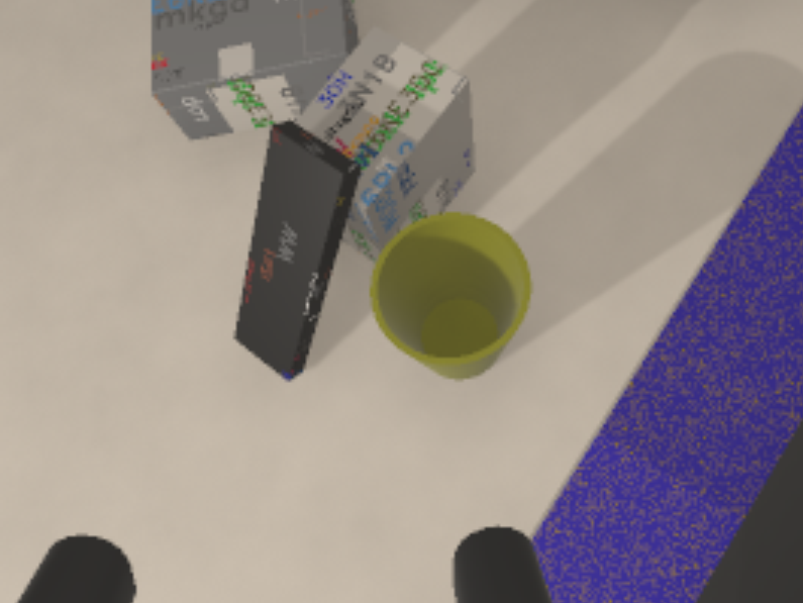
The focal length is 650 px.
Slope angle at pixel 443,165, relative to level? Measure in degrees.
90
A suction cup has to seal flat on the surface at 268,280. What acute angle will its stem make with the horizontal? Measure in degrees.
41
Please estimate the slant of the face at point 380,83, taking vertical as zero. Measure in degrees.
90
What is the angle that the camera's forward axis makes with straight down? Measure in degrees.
19
